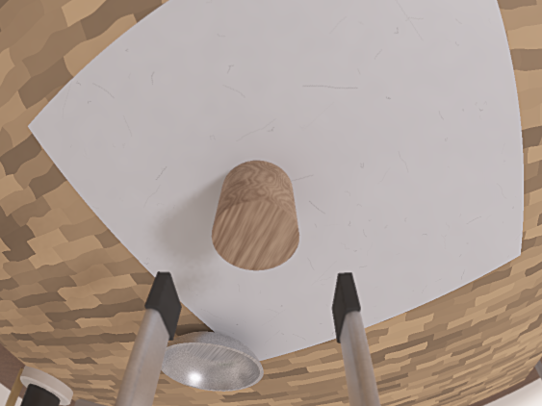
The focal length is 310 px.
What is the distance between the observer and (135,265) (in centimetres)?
20.2

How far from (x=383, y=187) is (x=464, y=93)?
2.82 inches

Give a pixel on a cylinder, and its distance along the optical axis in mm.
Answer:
[256, 217], 131 mm

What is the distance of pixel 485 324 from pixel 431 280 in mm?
136

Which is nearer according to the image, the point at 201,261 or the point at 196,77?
the point at 196,77

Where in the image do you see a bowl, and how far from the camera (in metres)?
(211, 362), 0.263 metres

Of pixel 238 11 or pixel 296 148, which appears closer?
pixel 238 11

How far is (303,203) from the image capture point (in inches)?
6.93

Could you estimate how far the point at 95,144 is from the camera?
0.503ft

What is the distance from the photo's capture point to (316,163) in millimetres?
163

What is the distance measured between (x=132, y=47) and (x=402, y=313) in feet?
0.881

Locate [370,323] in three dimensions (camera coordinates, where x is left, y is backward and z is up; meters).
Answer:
(-0.084, -0.241, -0.102)

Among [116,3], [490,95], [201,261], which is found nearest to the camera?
[116,3]

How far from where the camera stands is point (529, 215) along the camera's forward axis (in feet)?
0.609

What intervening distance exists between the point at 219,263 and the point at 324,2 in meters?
0.163

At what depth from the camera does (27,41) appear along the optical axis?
0.118 m

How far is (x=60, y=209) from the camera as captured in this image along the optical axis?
176mm

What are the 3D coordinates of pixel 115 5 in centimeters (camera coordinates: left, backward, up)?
(7.5, -11.6, 9.5)

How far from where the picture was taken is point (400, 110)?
0.480 ft
